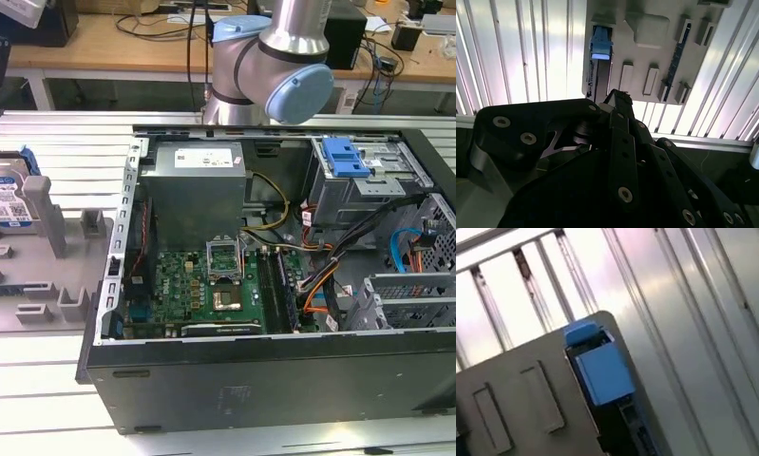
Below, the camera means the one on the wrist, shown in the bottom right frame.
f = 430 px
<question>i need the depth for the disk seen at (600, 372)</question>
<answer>I'd say 20 centimeters.</answer>
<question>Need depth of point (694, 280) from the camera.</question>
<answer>Roughly 37 centimeters from the viewpoint.</answer>
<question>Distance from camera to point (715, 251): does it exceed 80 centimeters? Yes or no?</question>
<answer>No</answer>
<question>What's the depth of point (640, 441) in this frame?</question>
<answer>It's 21 centimeters away.</answer>
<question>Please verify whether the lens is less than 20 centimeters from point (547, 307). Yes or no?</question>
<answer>No</answer>
